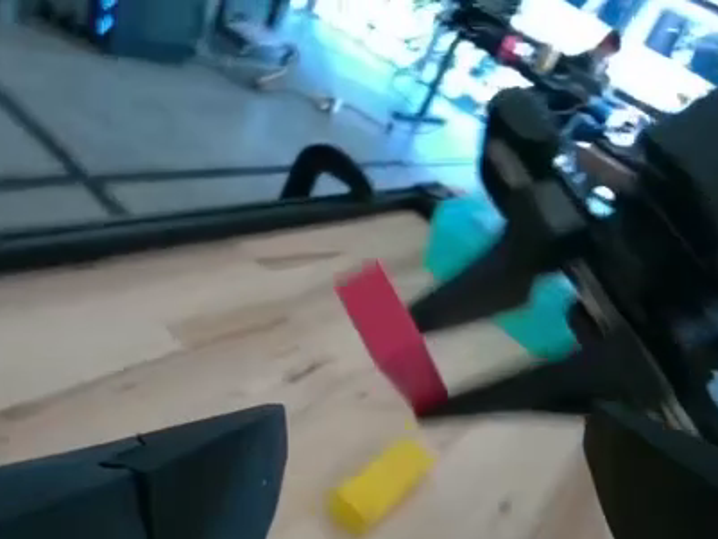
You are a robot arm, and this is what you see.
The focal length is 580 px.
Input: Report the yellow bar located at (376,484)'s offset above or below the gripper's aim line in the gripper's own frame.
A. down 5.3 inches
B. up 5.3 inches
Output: A.
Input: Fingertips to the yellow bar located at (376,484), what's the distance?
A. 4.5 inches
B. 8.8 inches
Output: B.
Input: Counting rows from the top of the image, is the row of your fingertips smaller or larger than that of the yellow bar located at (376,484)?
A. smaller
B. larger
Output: A.
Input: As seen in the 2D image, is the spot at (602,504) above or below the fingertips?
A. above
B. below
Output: B.
